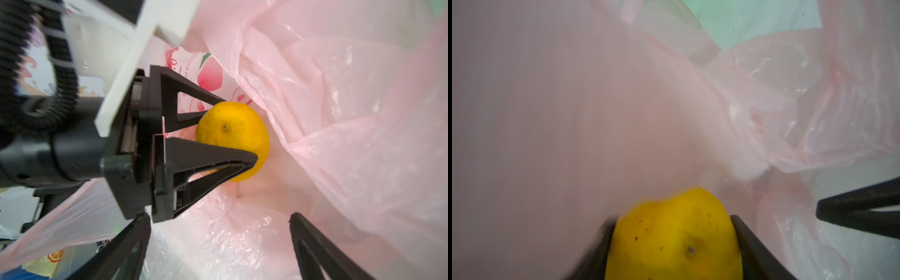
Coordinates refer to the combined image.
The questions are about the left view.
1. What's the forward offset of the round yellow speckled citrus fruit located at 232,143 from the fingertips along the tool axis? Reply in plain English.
The approach-axis offset between the TCP and the round yellow speckled citrus fruit located at 232,143 is 0.055 m.
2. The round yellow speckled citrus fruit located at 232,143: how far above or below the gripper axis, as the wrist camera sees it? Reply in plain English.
The tool-frame vertical offset from the gripper line to the round yellow speckled citrus fruit located at 232,143 comes out to 0.019 m up.
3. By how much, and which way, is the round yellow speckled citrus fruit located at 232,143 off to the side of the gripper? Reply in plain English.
The lateral offset of the round yellow speckled citrus fruit located at 232,143 from the gripper fingertips is 0.014 m to the right.
